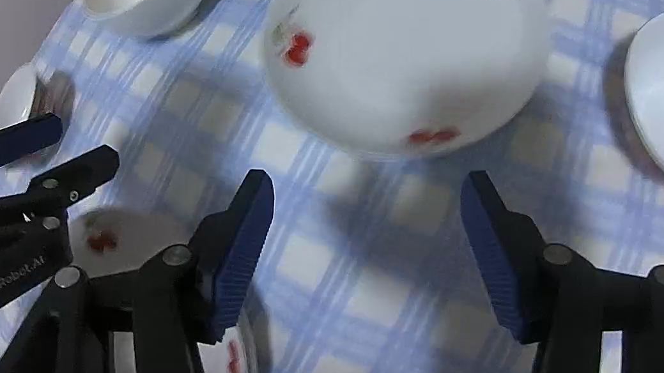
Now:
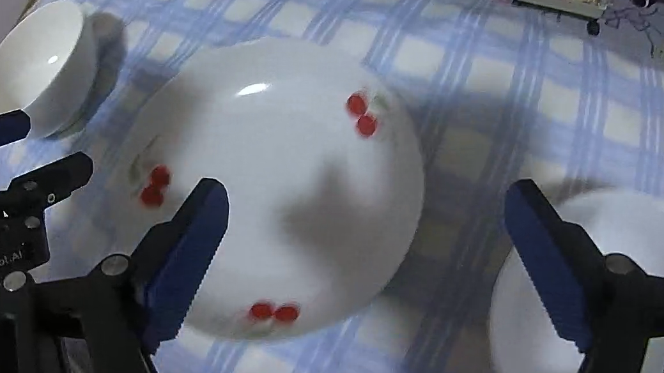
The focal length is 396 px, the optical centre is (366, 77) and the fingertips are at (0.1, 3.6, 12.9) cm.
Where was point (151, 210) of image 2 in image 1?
[294, 68]
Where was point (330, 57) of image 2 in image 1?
out of view
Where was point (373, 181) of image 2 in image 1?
[501, 28]
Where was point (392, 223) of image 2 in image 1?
[525, 54]
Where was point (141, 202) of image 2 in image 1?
[286, 60]
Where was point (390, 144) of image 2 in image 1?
out of view
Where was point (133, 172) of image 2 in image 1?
[277, 35]
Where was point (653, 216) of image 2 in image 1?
out of view
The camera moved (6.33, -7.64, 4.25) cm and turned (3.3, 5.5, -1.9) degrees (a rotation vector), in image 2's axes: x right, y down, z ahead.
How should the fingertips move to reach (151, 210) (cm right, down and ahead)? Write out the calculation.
Same point in image 1: (294, 68)
Lens distortion: too large to triangulate
Estimated depth ≈ 21.3 cm
Right of the camera ≈ -13.7 cm
Down from the camera ≈ 8.5 cm
Offset = (right, down, depth) − fingertips = (-13.7, 8.5, 21.3) − (0.1, 3.6, 12.9) = (-13.8, 4.9, 8.4) cm
Between the fingers? no
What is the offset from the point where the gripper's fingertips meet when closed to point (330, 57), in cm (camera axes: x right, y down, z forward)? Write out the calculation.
Same point in image 1: out of view, so can't triangulate
Estimated depth ≈ 25.4 cm
Right of the camera = (x − centre x) × depth / focal length = (330 − 366) × 25.4 / 396 = -2.3 cm
Down from the camera = (y − centre y) × depth / focal length = (57 − 77) × 25.4 / 396 = -1.3 cm
Offset = (right, down, depth) − fingertips = (-2.3, -1.3, 25.4) − (0.1, 3.6, 12.9) = (-2.4, -4.9, 12.5) cm
Between the fingers? no
